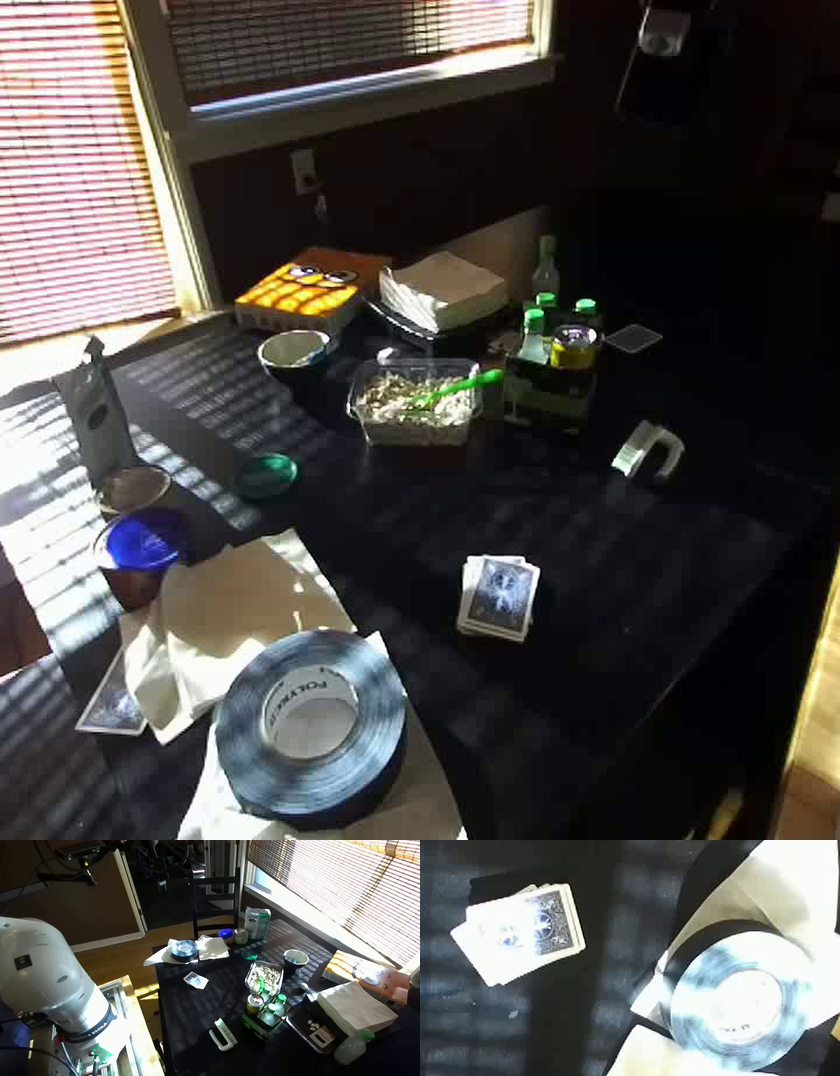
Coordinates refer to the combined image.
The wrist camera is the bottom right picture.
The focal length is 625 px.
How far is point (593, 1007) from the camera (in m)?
0.640
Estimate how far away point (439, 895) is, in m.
0.556
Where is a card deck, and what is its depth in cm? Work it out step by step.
Location: (521, 932)
Endpoints: (464, 952), (576, 914)
Span in the image = sqrt((576 - 464)^2 + (952 - 914)^2) = 118 px
True span: about 11.0 cm
Depth = focal length * true span / span in the image = 625 * 11.0 / 118 = 58.3 cm
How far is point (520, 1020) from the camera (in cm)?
62.8
